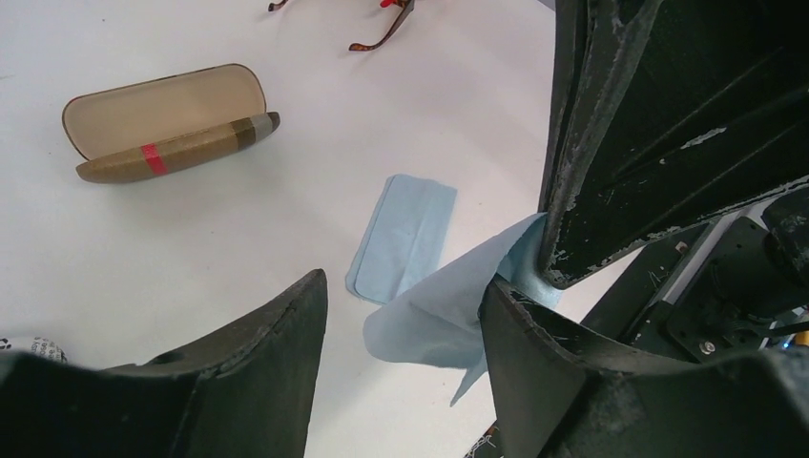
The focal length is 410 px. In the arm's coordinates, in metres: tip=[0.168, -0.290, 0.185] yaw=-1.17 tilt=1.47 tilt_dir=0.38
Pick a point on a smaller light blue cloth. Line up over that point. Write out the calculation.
Smaller light blue cloth: at (397, 258)
Going straight down, the gripper lands at: (362, 392)
Offset right in the image: about 0.025 m
Offset up in the image: about 0.109 m
Image right, in the arm's axes = (cos(yaw), sin(yaw)) = (cos(-1.17), sin(-1.17)) = (0.390, -0.921)
Image up, in the arm's axes = (-sin(yaw), cos(yaw)) = (0.921, 0.390)
Move = offset right * image right + offset up * image up = 0.025 * (0.390, -0.921) + 0.109 * (0.921, 0.390) = (0.110, 0.019) m
New position = tip + move = (0.168, -0.290) + (0.110, 0.019) = (0.278, -0.271) m
Length of the move = sqrt(0.110^2 + 0.019^2) = 0.112 m
Lined up to begin with (within 0.02 m)? 0.112 >= 0.02, so no
